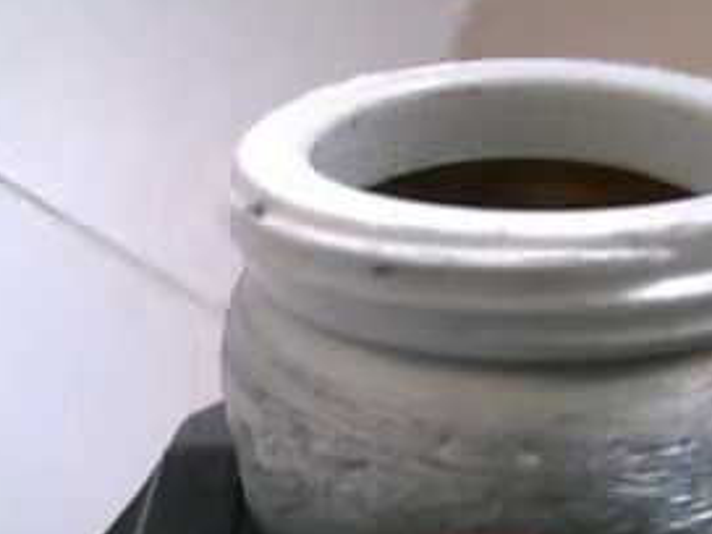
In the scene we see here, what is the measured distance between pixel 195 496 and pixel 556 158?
0.035 meters

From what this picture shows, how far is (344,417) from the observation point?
0.060 m

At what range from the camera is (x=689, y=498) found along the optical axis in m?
0.057

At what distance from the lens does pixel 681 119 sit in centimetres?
7.1

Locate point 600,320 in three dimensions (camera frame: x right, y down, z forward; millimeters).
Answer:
(13, 3, 54)

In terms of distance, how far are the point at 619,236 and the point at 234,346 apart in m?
0.027

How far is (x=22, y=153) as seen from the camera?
2.183 ft

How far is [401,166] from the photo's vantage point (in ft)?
0.243

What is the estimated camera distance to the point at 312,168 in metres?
0.067

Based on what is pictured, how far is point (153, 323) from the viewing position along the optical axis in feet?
2.226

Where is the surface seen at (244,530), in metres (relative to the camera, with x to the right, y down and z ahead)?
(-0.008, 0.018, 0.070)

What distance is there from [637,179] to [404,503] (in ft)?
0.098

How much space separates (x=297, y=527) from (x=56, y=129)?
2.154 ft

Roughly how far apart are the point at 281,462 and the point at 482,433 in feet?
0.047

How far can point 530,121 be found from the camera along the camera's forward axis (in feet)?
0.244

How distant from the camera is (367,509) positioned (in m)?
0.061

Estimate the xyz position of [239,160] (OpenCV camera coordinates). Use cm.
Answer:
(-0.7, -0.6, 6.6)
